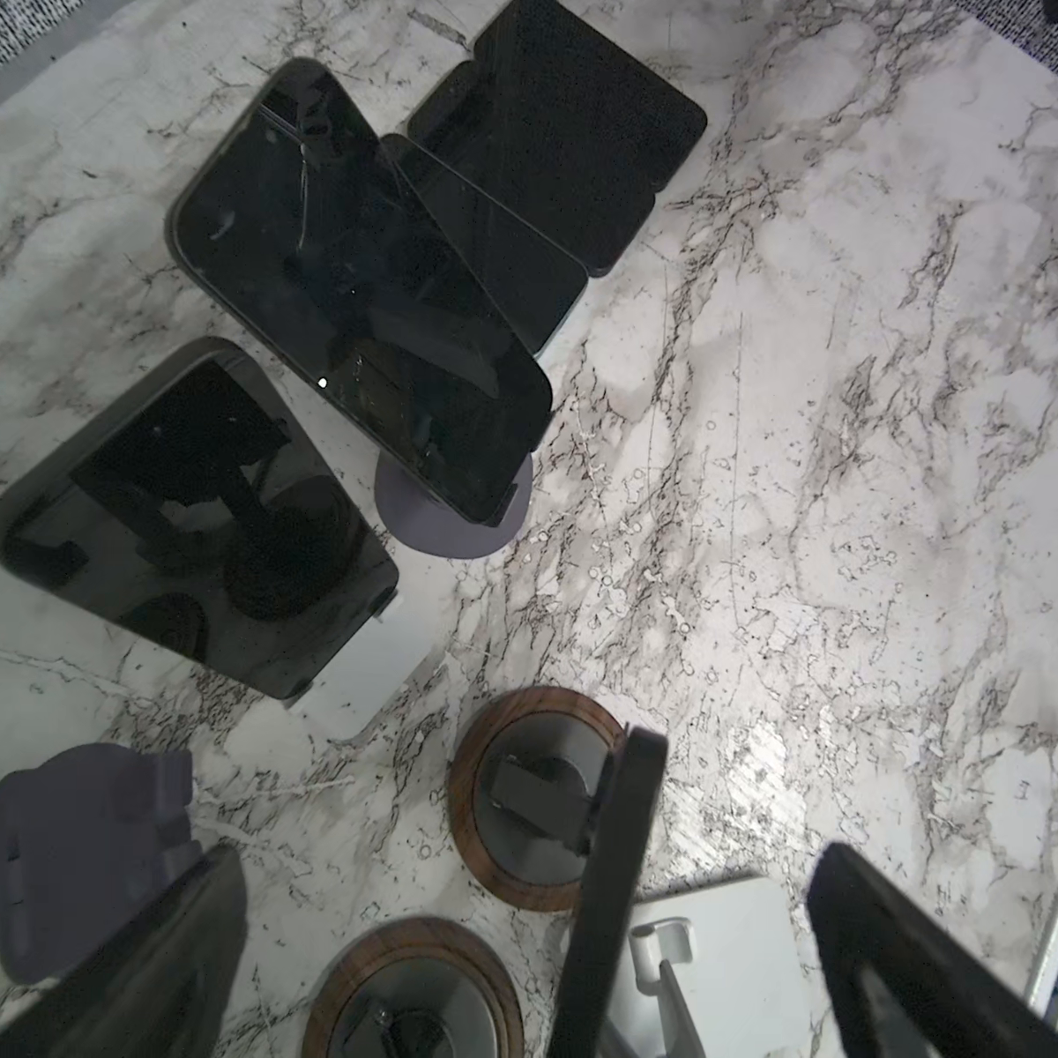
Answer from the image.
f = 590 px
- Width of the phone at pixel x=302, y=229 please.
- approx. 7.0cm
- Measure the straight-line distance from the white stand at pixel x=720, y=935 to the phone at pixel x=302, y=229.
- approx. 31.7cm
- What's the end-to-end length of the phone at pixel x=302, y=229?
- approx. 14.7cm
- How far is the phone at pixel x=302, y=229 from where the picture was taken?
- approx. 17.7cm
